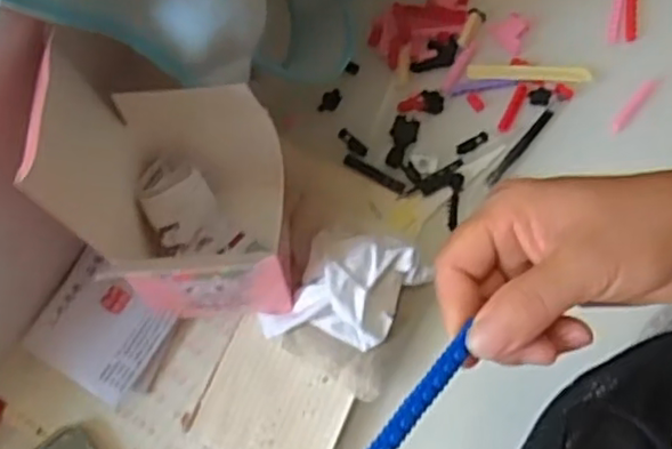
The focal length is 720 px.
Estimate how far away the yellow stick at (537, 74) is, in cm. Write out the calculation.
Edge pixels: (466, 71), (593, 77)
True size ≈ 9.6 cm
Size in pixels = √((593 − 466)² + (77 − 71)²) = 127 px
Depth = focal length × true size ÷ size in pixels = 720 × 9.6 ÷ 127 = 54.4 cm
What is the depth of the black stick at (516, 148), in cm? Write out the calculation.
Edge pixels: (553, 109), (487, 184)
True size ≈ 7.2 cm
Size in pixels = √((553 − 487)² + (184 − 109)²) = 100 px
Depth = focal length × true size ÷ size in pixels = 720 × 7.2 ÷ 100 = 51.8 cm
